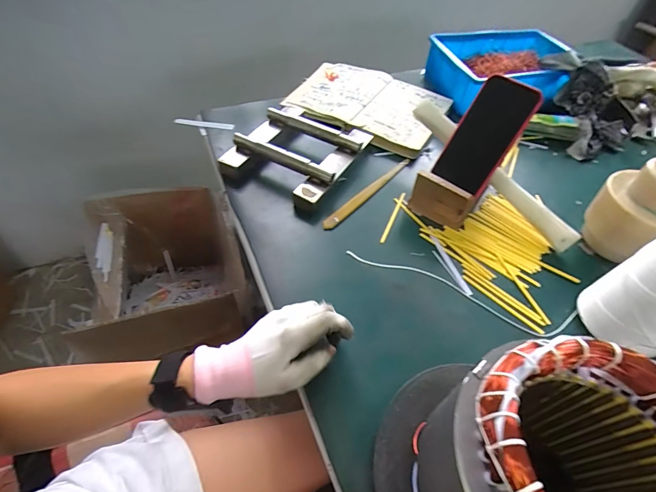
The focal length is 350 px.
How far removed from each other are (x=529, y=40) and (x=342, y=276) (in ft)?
2.448

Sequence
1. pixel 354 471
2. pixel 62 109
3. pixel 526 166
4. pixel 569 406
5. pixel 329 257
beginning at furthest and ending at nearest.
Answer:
pixel 62 109, pixel 526 166, pixel 329 257, pixel 354 471, pixel 569 406

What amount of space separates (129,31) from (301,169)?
40.2cm

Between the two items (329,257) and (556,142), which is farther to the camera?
(556,142)

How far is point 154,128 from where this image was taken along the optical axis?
918 millimetres

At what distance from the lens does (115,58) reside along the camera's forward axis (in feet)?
2.344

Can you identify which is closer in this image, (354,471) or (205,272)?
(354,471)

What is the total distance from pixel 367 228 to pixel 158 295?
0.766m

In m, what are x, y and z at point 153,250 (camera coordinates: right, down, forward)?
(-0.493, 0.011, 1.001)

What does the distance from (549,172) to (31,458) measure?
2.956ft

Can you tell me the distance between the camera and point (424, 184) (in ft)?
1.617

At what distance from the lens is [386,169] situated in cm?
59.5

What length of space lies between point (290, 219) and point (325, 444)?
29.1 cm

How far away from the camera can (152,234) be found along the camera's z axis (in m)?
0.981

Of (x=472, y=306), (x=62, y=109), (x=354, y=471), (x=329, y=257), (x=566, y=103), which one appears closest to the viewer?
(x=354, y=471)

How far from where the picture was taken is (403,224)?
517 mm

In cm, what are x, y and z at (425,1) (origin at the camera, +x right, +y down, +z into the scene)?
(34.0, -85.5, 123.5)

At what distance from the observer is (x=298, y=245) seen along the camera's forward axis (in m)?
0.480

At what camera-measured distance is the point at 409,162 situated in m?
0.607

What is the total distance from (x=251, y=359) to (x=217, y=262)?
852 millimetres

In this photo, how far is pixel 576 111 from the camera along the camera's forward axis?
67.2 centimetres

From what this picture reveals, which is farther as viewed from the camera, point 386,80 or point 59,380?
point 386,80

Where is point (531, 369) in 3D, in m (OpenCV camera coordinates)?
(0.124, 0.075, 0.216)
